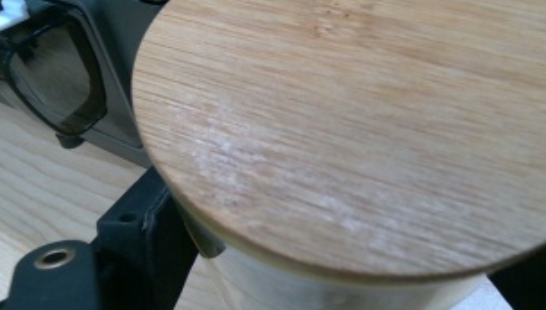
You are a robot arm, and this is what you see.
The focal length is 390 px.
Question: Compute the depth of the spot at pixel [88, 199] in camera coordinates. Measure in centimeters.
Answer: ~24.2cm

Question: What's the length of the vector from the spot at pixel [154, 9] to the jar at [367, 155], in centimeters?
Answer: ~10.3cm

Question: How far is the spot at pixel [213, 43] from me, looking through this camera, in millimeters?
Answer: ~67mm

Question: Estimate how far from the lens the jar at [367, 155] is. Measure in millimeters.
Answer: ~53mm

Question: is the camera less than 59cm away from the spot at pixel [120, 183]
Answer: yes

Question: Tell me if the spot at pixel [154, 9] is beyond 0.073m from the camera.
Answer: yes

